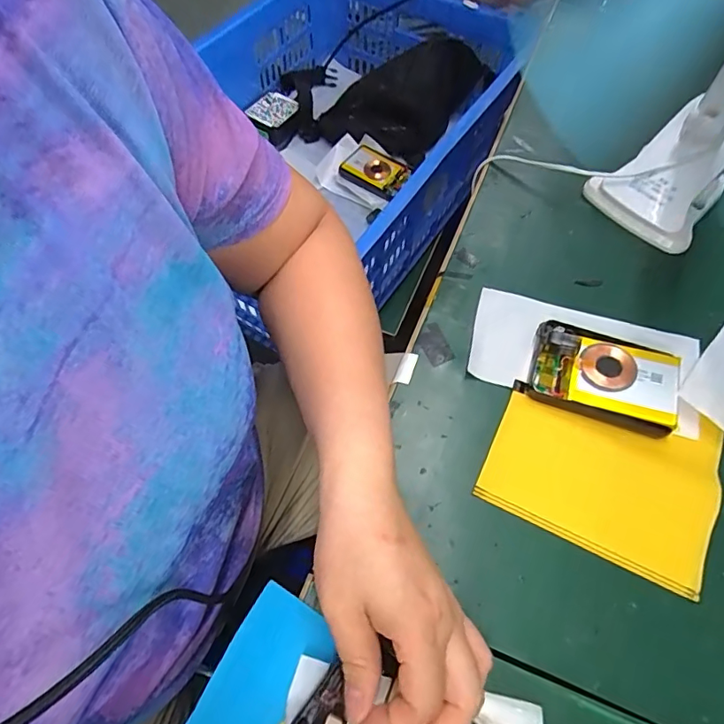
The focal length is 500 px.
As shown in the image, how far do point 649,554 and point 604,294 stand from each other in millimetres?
216

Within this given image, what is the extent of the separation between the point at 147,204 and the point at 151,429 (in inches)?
4.21

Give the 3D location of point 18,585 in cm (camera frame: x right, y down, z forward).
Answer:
(-14.2, 9.2, 20.5)

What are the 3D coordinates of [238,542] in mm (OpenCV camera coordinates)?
(-95, 138, 380)

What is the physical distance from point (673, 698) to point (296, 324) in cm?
32.6

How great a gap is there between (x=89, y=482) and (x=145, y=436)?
0.101 ft

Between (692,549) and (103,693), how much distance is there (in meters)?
0.375

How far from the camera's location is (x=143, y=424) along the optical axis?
241mm

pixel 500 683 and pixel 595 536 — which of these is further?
pixel 595 536

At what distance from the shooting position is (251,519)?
1.278 feet

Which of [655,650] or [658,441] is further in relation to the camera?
[658,441]

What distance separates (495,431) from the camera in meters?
0.372

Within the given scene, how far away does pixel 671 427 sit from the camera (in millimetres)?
362

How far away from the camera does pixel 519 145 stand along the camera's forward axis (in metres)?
0.524

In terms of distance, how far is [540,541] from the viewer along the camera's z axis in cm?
33.5

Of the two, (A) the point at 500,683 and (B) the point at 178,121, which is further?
(A) the point at 500,683

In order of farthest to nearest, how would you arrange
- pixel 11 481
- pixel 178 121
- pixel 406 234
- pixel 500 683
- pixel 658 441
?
pixel 406 234 > pixel 658 441 > pixel 500 683 > pixel 178 121 > pixel 11 481

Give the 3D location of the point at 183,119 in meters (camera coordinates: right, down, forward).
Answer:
(-0.088, -0.120, 0.246)

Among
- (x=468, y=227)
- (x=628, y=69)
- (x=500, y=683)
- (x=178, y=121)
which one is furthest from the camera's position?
(x=628, y=69)

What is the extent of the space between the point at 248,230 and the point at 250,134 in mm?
55

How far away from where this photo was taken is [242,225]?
0.306 meters

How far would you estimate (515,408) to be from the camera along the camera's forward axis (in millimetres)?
382

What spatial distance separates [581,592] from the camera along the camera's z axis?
1.053 ft
